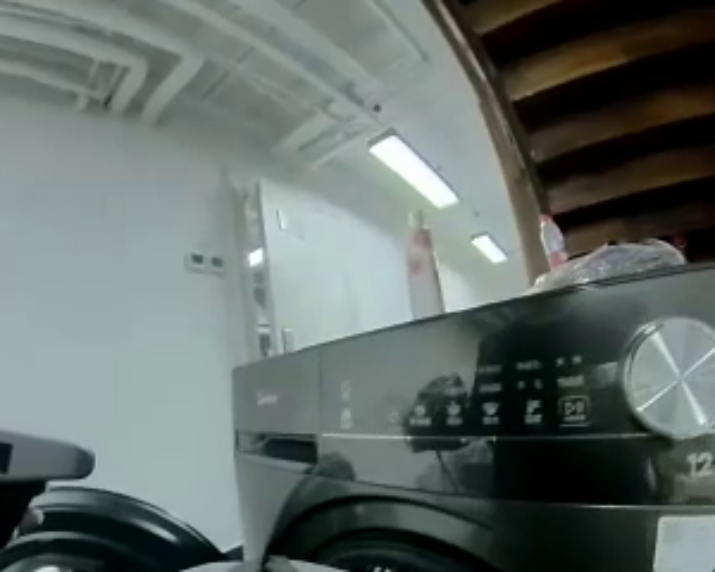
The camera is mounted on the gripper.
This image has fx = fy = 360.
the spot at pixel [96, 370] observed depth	3.6 feet.
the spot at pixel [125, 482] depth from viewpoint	3.4 feet.
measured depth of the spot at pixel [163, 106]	5.1 feet.
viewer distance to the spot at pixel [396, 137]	7.6 feet.
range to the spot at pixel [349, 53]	5.8 feet.
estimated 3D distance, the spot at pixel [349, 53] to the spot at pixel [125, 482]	7.2 feet.
